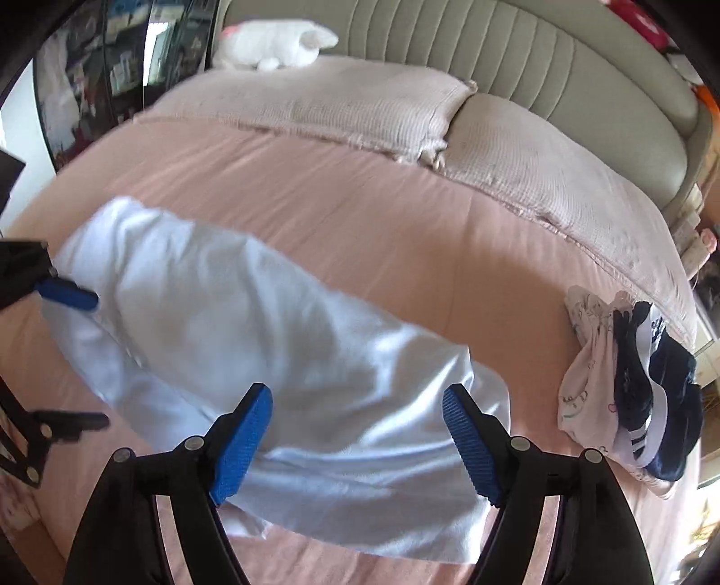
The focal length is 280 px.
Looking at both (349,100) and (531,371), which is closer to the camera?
(531,371)

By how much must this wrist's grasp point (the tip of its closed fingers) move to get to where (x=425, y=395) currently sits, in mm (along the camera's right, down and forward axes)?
(34, 7, 13)

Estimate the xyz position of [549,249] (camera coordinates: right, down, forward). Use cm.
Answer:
(23.8, -8.1, 28.4)

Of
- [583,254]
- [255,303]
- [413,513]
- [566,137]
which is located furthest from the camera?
[566,137]

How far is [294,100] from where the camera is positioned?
1.068 feet

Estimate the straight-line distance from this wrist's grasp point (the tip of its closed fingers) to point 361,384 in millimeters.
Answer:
13

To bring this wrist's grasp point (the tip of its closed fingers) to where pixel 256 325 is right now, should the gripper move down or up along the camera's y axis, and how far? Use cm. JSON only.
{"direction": "up", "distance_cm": 3.0}

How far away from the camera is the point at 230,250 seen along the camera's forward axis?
184 millimetres

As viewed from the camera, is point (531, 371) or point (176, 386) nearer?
point (176, 386)

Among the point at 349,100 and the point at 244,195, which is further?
the point at 349,100

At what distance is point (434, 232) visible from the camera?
0.25 meters

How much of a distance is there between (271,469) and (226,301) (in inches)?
4.11

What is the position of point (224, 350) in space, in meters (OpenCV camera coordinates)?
(-0.080, 0.021, 0.149)

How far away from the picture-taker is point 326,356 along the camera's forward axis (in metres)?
0.15

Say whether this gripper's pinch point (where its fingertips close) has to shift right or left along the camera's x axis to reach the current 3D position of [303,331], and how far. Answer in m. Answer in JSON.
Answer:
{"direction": "left", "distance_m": 0.033}

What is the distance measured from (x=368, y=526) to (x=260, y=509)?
5.8 cm

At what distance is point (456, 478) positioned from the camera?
0.13m

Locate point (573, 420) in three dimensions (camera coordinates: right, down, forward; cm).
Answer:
(15.6, 7.7, 14.7)

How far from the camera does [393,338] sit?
0.16 m

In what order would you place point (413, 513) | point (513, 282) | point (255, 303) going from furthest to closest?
point (513, 282) → point (255, 303) → point (413, 513)

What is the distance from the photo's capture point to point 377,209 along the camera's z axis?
0.26 m

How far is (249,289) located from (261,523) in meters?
0.14

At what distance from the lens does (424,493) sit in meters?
0.13

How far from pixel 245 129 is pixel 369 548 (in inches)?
20.19

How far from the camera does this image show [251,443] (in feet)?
0.28

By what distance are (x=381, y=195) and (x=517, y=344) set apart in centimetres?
19.5

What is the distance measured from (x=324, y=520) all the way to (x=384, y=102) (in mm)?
446
